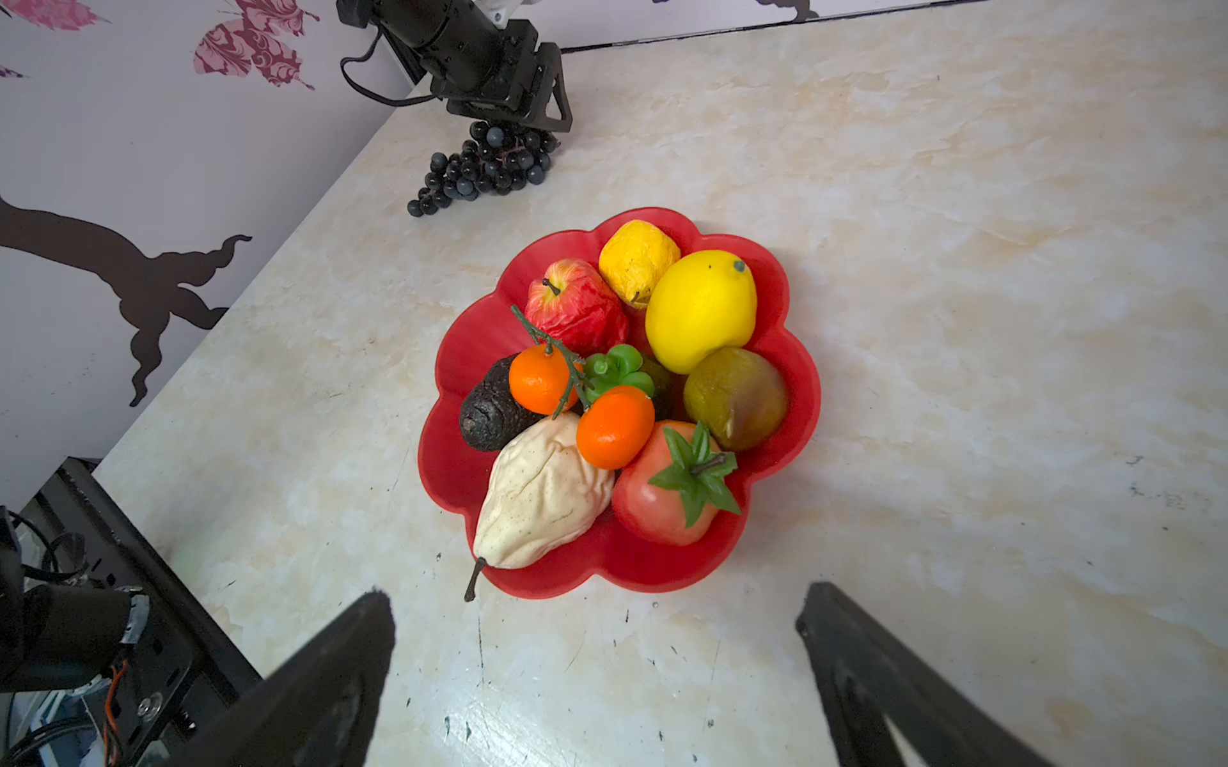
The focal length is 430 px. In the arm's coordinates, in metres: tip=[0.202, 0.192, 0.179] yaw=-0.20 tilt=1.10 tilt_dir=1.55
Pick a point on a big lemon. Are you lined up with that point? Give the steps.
Big lemon: pixel (705, 302)
Going straight down, the gripper lands at: (707, 657)
Offset right in the picture: about 0.032 m
Offset up in the picture: about 0.151 m
Picture right, in the arm's axes = (cos(yaw), sin(yaw)) = (cos(-0.20), sin(-0.20)) = (0.980, -0.199)
Picture up, in the arm's axes = (-sin(yaw), cos(yaw)) = (0.199, 0.980)
Move = offset right * picture right + offset up * picture up = 0.032 * (0.980, -0.199) + 0.151 * (0.199, 0.980) = (0.061, 0.142) m
Goal = tip + move = (0.202, 0.192) + (0.061, 0.142) = (0.263, 0.334) m
Distance to move = sqrt(0.061^2 + 0.142^2) = 0.155 m
Lined up (within 0.02 m)? 0.155 >= 0.02, so no
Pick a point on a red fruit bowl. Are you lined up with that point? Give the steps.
Red fruit bowl: pixel (654, 568)
Going straight down, the gripper lands at: (707, 657)
Offset right in the picture: about -0.015 m
Offset up in the picture: about 0.033 m
Picture right, in the arm's axes = (cos(yaw), sin(yaw)) = (cos(-0.20), sin(-0.20)) = (0.980, -0.199)
Picture up, in the arm's axes = (-sin(yaw), cos(yaw)) = (0.199, 0.980)
Move = offset right * picture right + offset up * picture up = -0.015 * (0.980, -0.199) + 0.033 * (0.199, 0.980) = (-0.008, 0.035) m
Goal = tip + move = (0.202, 0.192) + (-0.008, 0.035) = (0.194, 0.227) m
Distance to move = sqrt((-0.008)^2 + 0.035^2) = 0.036 m
Lined up (within 0.02 m)? 0.036 >= 0.02, so no
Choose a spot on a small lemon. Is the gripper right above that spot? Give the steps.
Small lemon: pixel (641, 251)
Going straight down, the gripper lands at: (707, 657)
Offset right in the picture: about -0.004 m
Offset up in the picture: about 0.211 m
Picture right, in the arm's axes = (cos(yaw), sin(yaw)) = (cos(-0.20), sin(-0.20)) = (0.980, -0.199)
Picture up, in the arm's axes = (-sin(yaw), cos(yaw)) = (0.199, 0.980)
Move = offset right * picture right + offset up * picture up = -0.004 * (0.980, -0.199) + 0.211 * (0.199, 0.980) = (0.038, 0.208) m
Goal = tip + move = (0.202, 0.192) + (0.038, 0.208) = (0.240, 0.400) m
Distance to move = sqrt(0.038^2 + 0.208^2) = 0.211 m
Lined up (within 0.02 m)? 0.211 >= 0.02, so no
